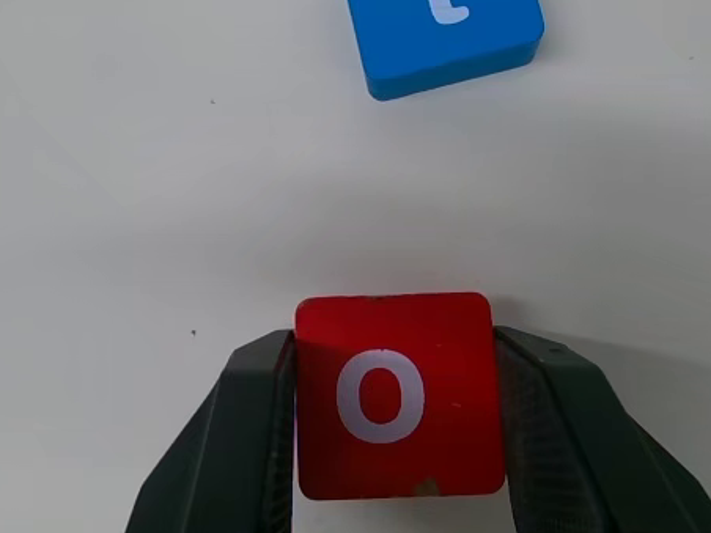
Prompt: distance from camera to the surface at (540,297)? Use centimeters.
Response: 11.4

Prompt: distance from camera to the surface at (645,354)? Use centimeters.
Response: 11.1

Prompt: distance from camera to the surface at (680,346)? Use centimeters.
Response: 11.1

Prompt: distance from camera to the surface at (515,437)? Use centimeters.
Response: 8.7

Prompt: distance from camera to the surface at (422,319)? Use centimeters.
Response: 9.4

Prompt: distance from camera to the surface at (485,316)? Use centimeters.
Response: 9.5

